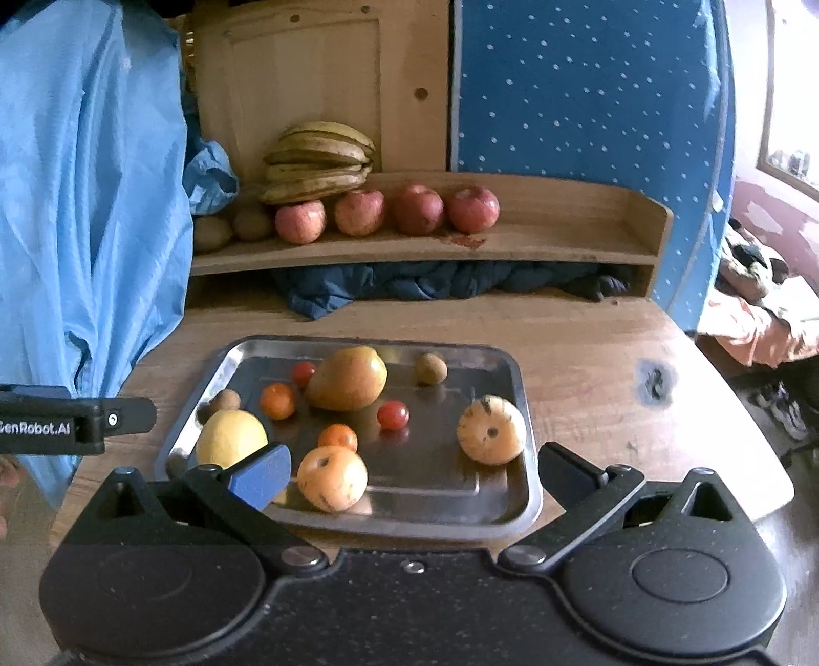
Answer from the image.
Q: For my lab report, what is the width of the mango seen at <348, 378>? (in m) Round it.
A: That'd be about 0.07 m.
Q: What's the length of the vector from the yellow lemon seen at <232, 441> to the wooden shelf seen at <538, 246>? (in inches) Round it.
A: approx 16 in
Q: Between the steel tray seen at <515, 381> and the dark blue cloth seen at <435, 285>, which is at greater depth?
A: The dark blue cloth, I'd say.
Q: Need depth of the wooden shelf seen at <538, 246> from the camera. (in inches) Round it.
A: Close to 18 in.
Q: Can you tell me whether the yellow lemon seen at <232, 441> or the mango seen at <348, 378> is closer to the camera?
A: Looks like the yellow lemon.
